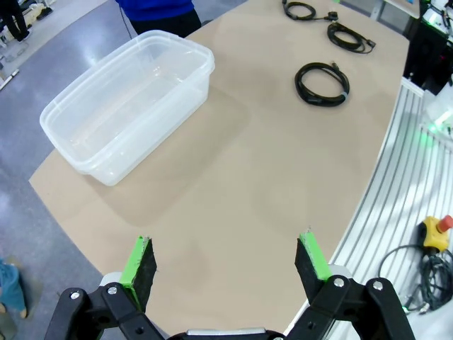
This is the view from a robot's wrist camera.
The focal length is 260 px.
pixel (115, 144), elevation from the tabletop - 113 millimeters
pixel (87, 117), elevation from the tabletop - 29 millimeters
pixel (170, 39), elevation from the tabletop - 109 millimeters
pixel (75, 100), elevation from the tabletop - 86 millimeters
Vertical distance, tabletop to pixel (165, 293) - 0 millimeters
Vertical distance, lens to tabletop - 416 millimeters
